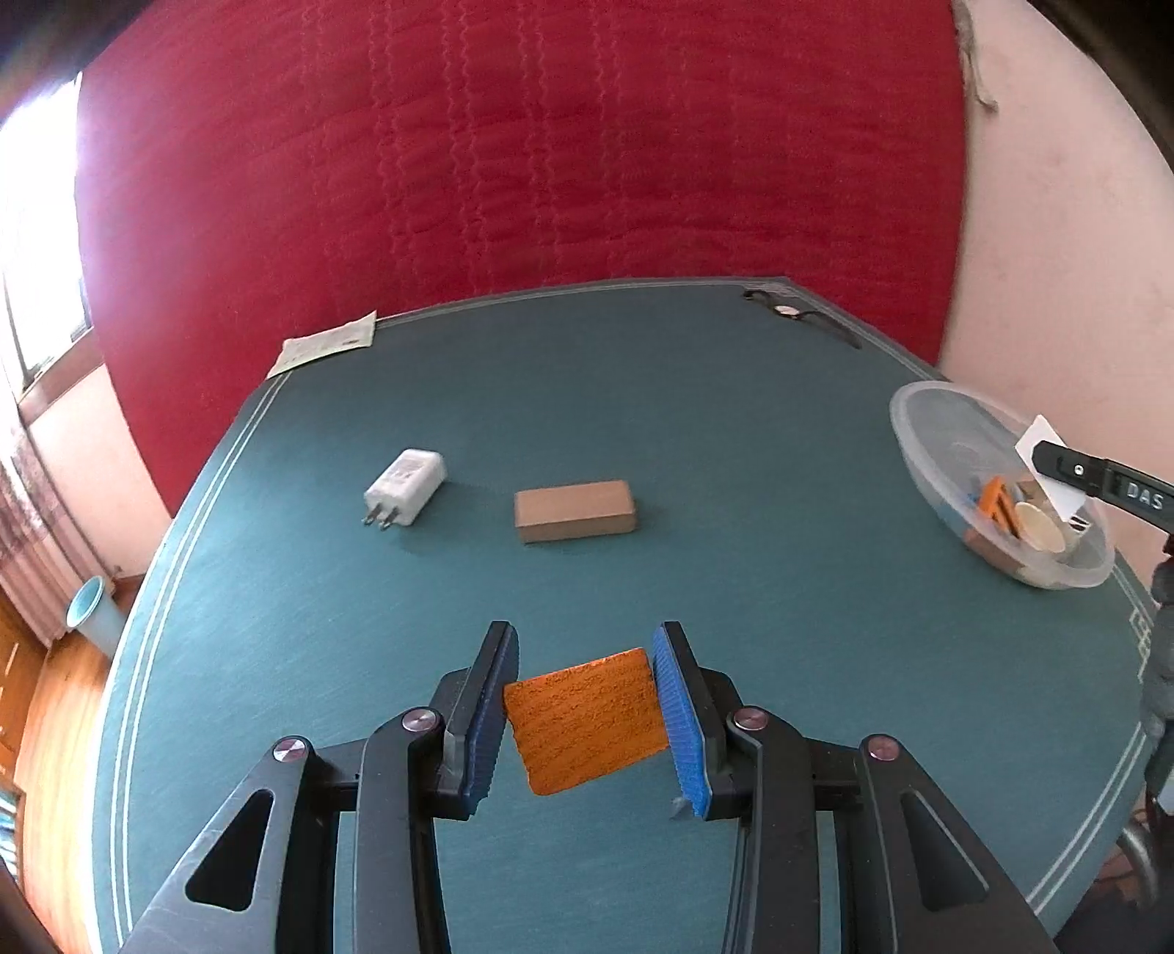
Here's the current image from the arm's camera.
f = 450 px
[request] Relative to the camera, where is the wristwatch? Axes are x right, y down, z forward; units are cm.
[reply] [24.8, -24.4, 46.7]
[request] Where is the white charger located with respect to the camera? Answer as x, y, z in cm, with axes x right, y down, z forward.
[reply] [-10.2, -1.7, 23.4]
